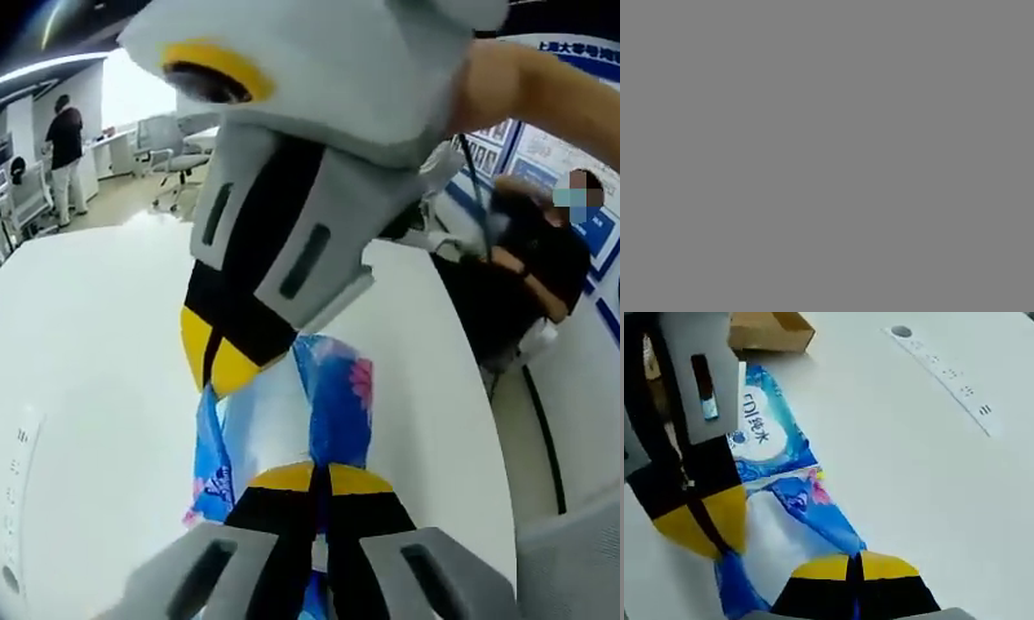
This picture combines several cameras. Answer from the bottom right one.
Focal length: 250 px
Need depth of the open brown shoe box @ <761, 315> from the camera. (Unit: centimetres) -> Around 37.6 cm.
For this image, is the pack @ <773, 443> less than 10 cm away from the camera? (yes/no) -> No.
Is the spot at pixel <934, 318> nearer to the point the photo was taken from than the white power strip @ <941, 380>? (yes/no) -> No.
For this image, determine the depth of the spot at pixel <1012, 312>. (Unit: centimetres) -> 48.6 cm, roughly.
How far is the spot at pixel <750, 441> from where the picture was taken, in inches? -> I'd estimate 9.6 in.
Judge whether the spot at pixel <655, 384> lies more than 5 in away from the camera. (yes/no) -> Yes.
